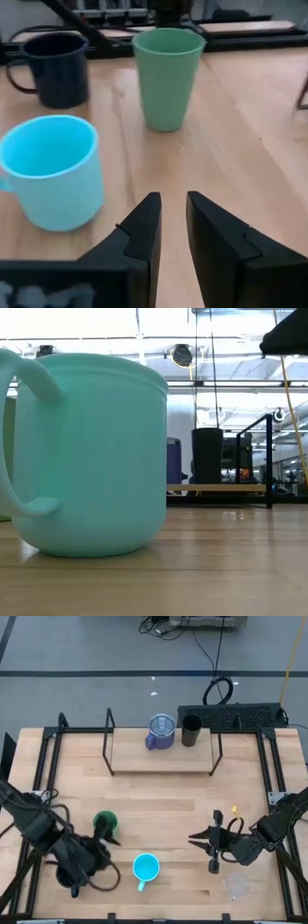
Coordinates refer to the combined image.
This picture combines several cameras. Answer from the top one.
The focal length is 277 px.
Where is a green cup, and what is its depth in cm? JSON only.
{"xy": [167, 77], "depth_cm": 32.8}
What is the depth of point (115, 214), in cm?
29.5
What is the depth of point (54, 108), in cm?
44.2
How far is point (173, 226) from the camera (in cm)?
28.5
